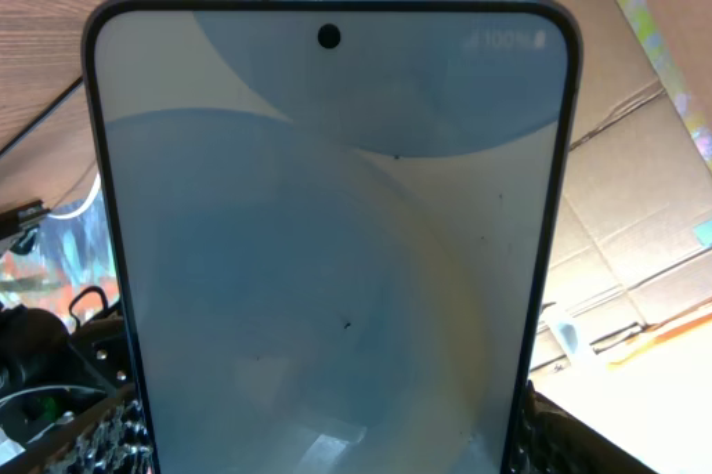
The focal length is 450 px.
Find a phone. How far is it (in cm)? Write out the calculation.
Location: (332, 133)
Edge pixels: (115, 248), (548, 248)
Apparent span = 548 - 115 = 433 px
True span: about 7.3 cm
Depth = focal length * true span / apparent span = 450 * 7.3 / 433 = 7.6 cm
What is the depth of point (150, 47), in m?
0.065
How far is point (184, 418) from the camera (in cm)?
8.7
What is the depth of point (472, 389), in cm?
8.4
